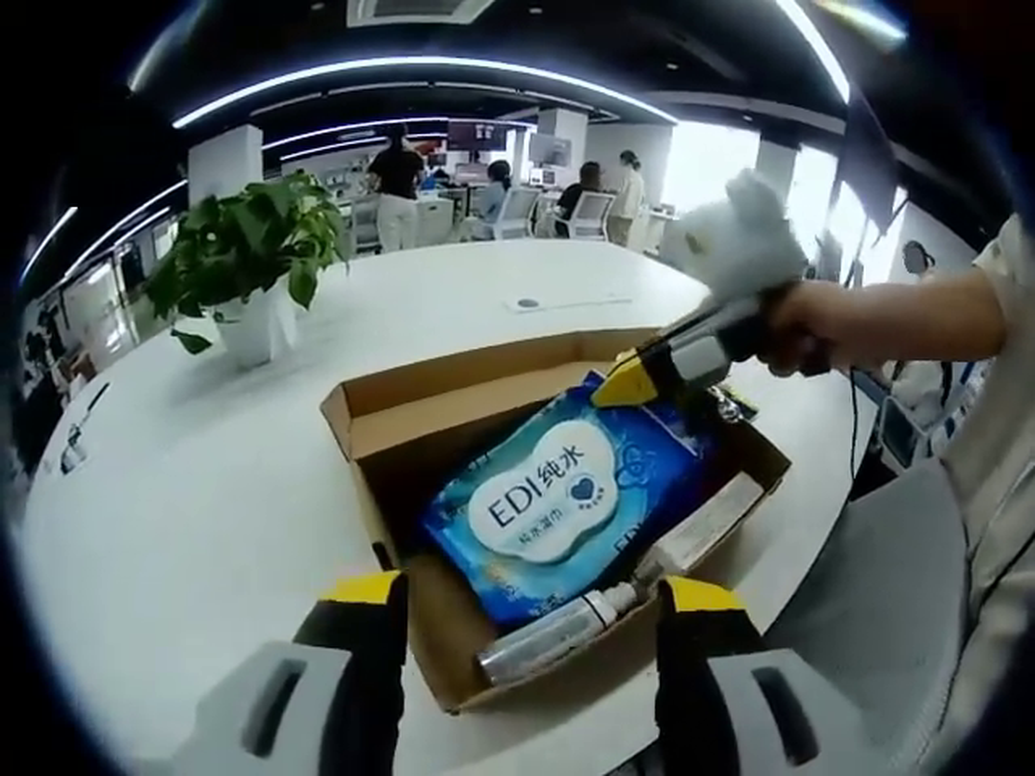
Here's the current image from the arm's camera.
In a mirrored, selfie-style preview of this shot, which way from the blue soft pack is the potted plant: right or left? right
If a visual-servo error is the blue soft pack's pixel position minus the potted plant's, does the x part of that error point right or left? right
